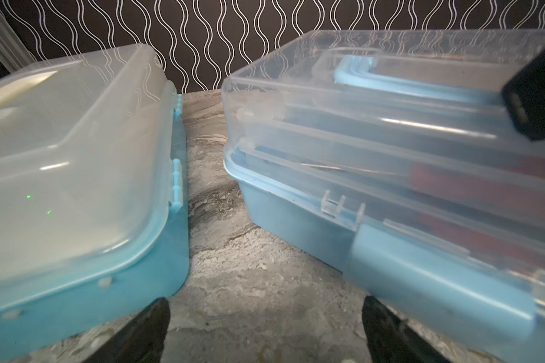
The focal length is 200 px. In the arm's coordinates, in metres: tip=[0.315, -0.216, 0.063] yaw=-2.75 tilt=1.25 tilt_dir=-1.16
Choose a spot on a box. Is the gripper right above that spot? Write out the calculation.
Box: pixel (84, 210)
Spot straight below the gripper: (273, 317)
Error right in the picture ~ -0.083 m
Error up in the picture ~ 0.024 m
Picture right, in the arm's axes = (cos(yaw), sin(yaw)) = (cos(-2.75), sin(-2.75)) = (-0.924, -0.382)
Picture up, in the arm's axes = (-sin(yaw), cos(yaw)) = (0.382, -0.924)
Move = error right * picture right + error up * picture up = -0.083 * (-0.924, -0.382) + 0.024 * (0.382, -0.924) = (0.086, 0.010) m
New position = tip + move = (0.315, -0.216) + (0.086, 0.010) = (0.401, -0.206) m
Distance to move = sqrt(0.086**2 + 0.010**2) = 0.087 m
Lined up (within 0.02 m)? 0.087 >= 0.02, so no
